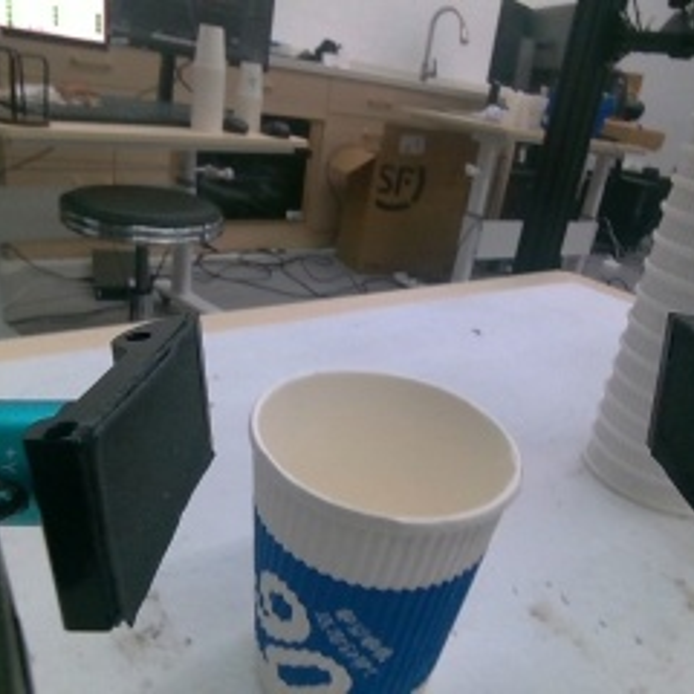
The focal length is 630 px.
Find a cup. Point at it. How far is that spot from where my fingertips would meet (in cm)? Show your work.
Where the fingertips would meet: pixel (429, 388), depth ~ 11.4 cm
Cup: pixel (386, 464), depth ~ 19.8 cm
Forward = object depth - fingertip depth = 19.8 - 11.4 = 8.4 cm
Right of the fingertips ~ -0.7 cm
Down from the fingertips ~ 2.9 cm
Total distance = sqrt(forward**2 + right**2 + down**2) = sqrt(8.4**2 + (-0.7)**2 + 2.9**2) = 8.9 cm
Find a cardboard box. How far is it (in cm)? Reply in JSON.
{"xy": [409, 180], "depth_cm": 270.7}
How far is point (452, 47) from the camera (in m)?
3.438
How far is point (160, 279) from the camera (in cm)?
213.4
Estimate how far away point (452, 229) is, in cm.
288.9
